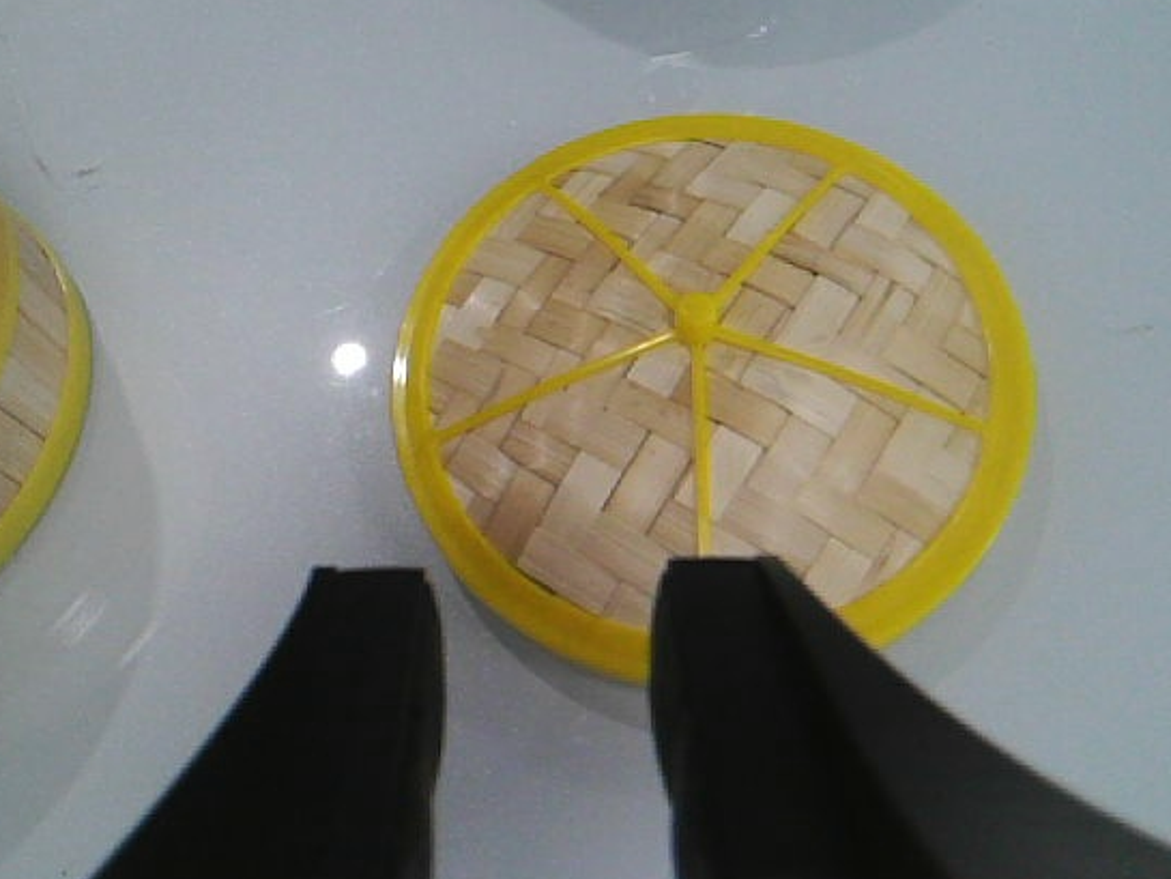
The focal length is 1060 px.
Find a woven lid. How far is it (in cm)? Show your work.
Position in the image: (710, 334)
Edges: (397, 438), (1023, 340)
Size in the image = sqrt((1023 - 397)**2 + (438 - 340)**2) = 634 px
Real size ~ 21.7 cm
Distance = focal length * real size / size in the image = 1060 * 21.7 / 634 = 36.3 cm
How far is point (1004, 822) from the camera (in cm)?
6.6
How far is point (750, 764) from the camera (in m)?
0.080
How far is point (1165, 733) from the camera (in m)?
0.317
